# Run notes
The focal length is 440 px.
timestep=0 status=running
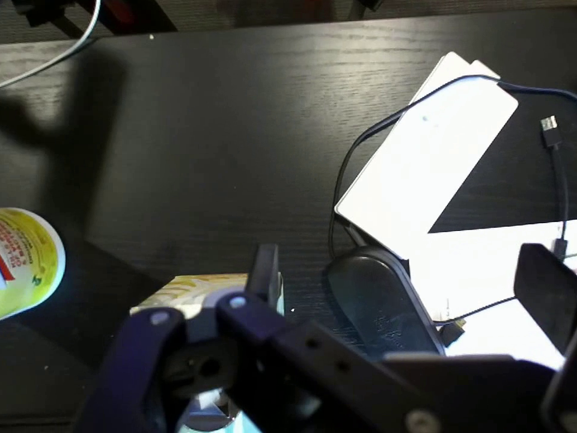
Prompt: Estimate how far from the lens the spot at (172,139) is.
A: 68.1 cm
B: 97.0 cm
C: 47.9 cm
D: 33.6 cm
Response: C

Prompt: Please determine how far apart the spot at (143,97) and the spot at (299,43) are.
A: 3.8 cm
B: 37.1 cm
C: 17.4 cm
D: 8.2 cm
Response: C

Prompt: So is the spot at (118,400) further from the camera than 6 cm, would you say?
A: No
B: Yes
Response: B

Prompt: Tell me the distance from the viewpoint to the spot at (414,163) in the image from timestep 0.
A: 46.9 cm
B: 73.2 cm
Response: A

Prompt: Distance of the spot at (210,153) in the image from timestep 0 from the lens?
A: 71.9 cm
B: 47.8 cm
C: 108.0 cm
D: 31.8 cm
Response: B

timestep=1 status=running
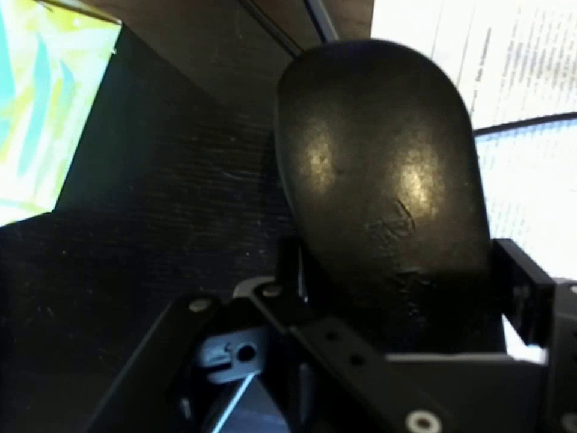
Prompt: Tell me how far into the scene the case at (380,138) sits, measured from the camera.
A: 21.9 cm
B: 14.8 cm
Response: B

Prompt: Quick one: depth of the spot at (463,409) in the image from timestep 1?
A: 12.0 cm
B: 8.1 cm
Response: B

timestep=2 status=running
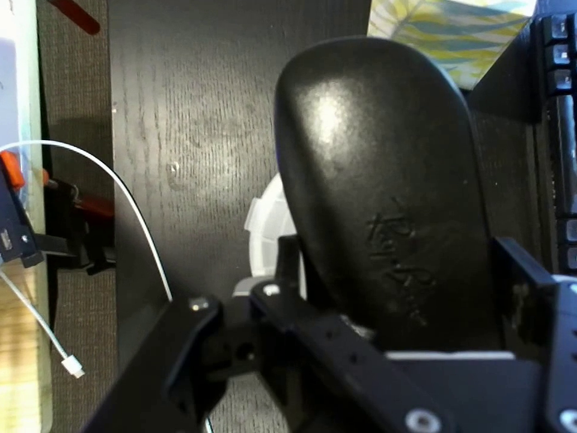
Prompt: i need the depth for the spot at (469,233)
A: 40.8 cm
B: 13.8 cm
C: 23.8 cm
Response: B

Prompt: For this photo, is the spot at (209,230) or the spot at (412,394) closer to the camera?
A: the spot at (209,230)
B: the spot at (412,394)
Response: B

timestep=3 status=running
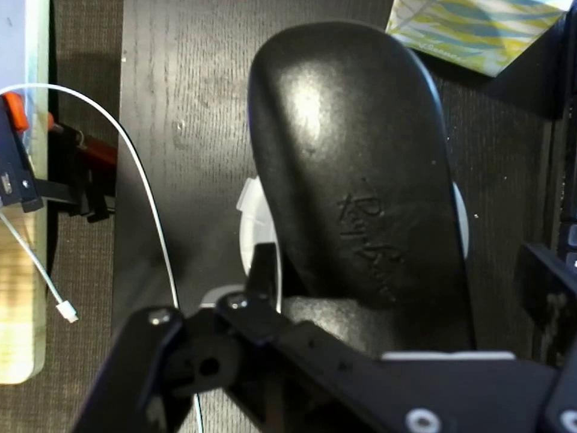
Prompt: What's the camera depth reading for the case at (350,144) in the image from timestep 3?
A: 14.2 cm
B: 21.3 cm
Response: A

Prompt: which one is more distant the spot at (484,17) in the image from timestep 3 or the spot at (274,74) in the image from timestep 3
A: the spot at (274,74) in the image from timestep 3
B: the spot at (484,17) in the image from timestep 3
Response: B

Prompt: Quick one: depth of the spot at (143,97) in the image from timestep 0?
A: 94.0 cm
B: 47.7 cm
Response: B

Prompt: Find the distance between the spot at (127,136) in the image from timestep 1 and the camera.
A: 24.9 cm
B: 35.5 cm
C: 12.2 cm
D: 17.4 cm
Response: A

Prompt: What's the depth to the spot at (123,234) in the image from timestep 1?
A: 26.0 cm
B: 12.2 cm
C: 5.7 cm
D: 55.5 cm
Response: A

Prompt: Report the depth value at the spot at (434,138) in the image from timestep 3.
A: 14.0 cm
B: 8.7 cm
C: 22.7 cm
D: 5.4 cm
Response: A

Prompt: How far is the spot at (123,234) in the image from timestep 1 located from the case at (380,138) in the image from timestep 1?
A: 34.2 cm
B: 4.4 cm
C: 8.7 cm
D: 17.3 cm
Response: D

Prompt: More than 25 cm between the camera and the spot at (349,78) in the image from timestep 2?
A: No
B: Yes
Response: A

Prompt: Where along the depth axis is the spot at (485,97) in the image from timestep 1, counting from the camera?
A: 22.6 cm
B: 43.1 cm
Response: A

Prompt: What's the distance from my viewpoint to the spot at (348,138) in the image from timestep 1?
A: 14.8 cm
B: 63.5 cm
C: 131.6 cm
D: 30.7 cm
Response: A

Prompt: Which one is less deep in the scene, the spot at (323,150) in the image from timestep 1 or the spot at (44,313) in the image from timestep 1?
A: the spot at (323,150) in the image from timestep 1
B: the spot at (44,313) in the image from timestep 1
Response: A

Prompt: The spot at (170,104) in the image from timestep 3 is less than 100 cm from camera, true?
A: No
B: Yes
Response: B

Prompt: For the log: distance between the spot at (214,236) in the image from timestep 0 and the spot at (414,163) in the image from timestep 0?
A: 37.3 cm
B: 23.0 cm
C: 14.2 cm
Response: B

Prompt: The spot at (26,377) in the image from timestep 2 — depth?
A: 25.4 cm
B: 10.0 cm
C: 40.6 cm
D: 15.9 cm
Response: C

